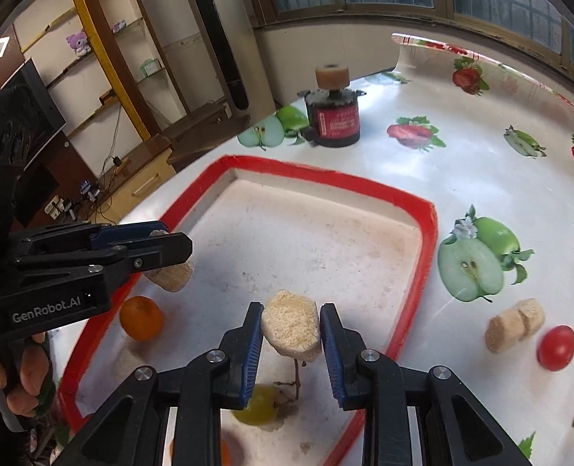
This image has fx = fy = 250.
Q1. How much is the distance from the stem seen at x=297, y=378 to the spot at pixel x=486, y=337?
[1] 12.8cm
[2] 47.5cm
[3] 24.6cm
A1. 1

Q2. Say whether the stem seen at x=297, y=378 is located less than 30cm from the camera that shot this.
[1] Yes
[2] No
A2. 1

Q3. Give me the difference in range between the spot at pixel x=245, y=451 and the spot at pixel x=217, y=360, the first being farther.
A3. 3.0cm.

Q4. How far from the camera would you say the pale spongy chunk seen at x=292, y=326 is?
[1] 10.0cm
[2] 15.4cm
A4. 1

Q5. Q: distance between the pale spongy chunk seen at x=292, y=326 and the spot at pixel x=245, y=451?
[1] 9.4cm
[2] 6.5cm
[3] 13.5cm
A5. 1

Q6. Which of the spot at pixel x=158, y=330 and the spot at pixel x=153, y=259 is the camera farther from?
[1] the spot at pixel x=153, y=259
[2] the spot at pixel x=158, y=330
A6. 2

